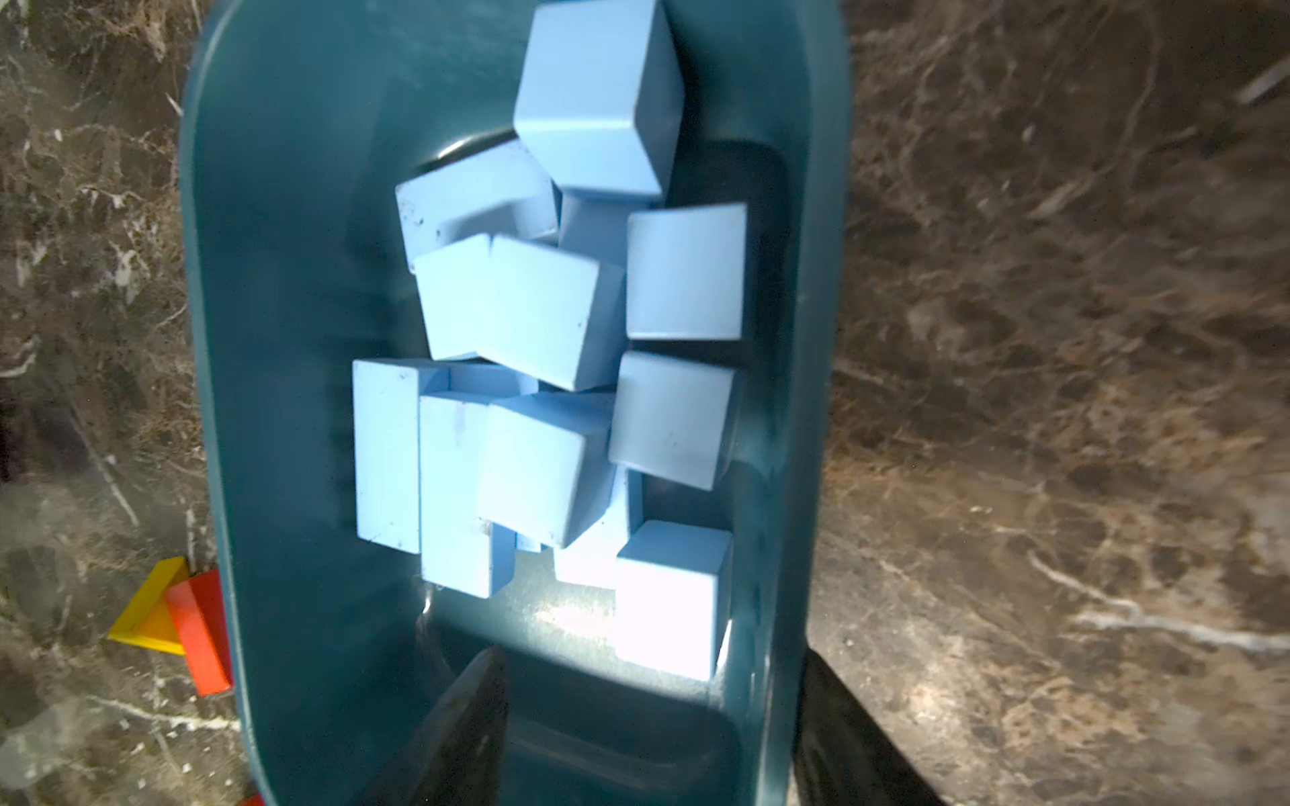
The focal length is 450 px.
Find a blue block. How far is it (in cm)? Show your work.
Pixel: (602, 91)
Endpoints: (519, 88), (683, 102)
Apparent span = sqrt((683 - 519)^2 + (102 - 88)^2) = 165 px
Physical span: about 4.1 cm
Distance = focal length * physical span / apparent span = 450 * 4.1 / 165 = 11.2 cm
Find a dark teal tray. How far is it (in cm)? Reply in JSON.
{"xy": [333, 93], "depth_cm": 13.3}
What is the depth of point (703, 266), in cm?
11.2
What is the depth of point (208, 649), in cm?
24.5
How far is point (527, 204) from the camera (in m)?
0.138
